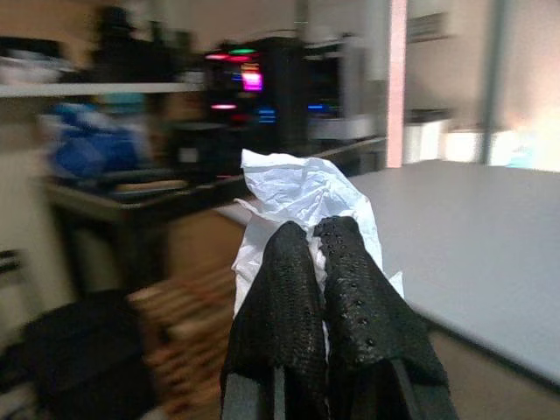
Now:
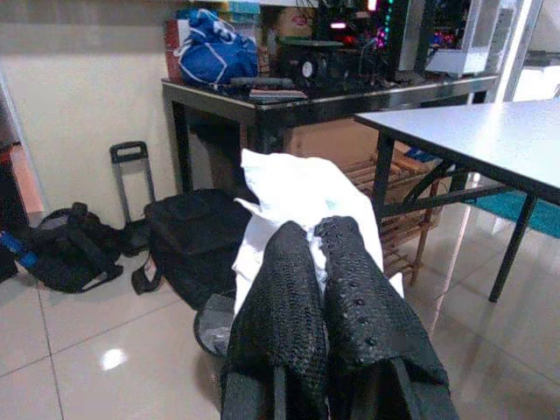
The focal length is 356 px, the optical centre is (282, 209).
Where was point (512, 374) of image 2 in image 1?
out of view
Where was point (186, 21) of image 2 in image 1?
[60, 116]
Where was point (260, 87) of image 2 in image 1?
[135, 182]
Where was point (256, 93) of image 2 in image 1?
[131, 188]
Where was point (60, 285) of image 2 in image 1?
out of view
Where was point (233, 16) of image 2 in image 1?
[114, 107]
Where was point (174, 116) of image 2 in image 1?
[58, 219]
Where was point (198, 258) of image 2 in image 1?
[73, 391]
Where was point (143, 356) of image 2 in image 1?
out of view
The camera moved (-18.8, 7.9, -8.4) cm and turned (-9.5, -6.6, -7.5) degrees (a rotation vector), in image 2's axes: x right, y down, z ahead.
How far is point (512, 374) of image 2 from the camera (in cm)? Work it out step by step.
In image 1: out of view, so can't triangulate
Depth ~ 89.8 cm
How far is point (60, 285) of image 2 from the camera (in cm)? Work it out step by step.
In image 1: out of view, so can't triangulate
Depth ~ 110.5 cm
